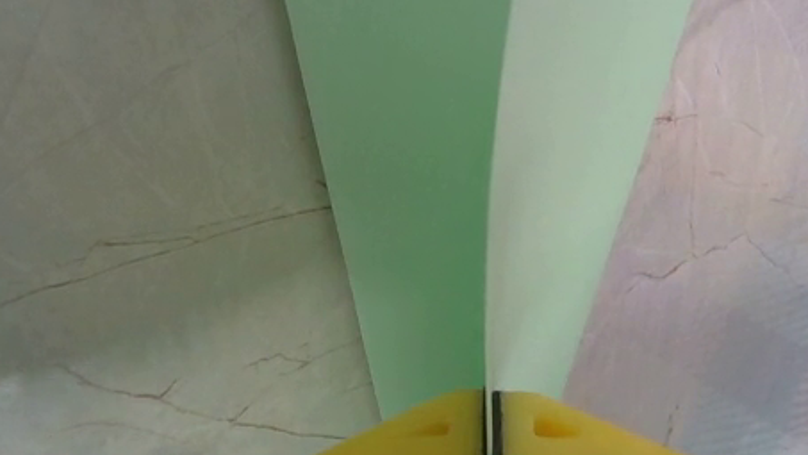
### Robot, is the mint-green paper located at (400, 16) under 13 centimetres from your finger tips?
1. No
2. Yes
2.

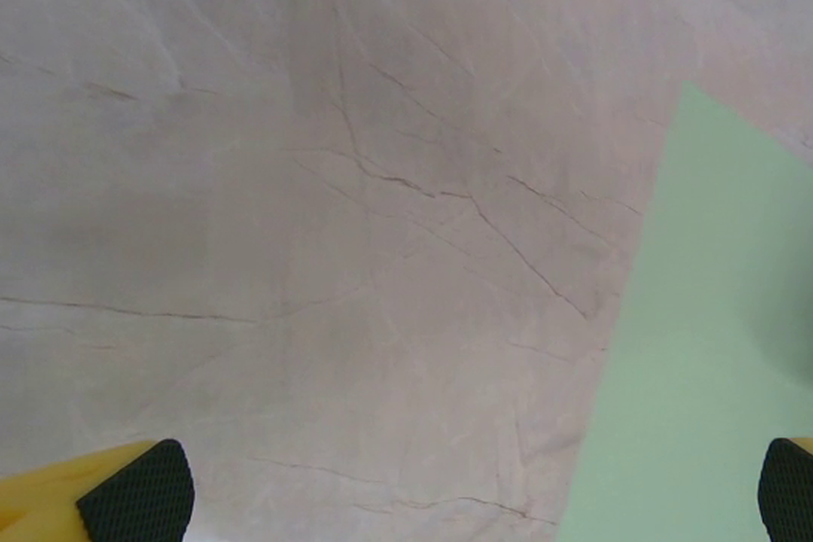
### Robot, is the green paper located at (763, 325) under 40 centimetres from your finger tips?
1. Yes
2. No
1.

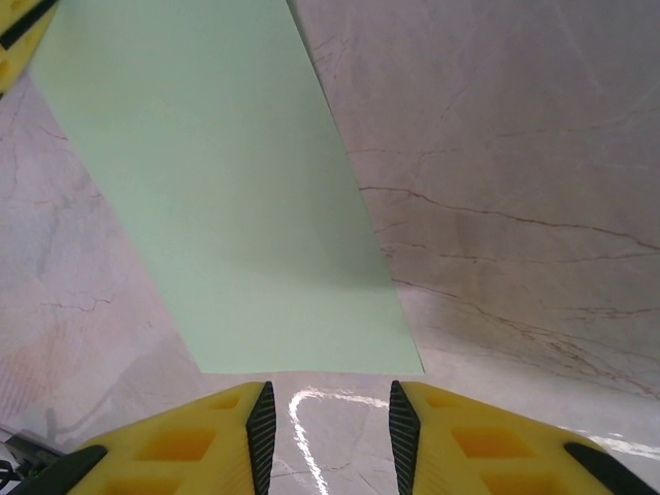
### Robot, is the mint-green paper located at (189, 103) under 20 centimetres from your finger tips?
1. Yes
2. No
1.

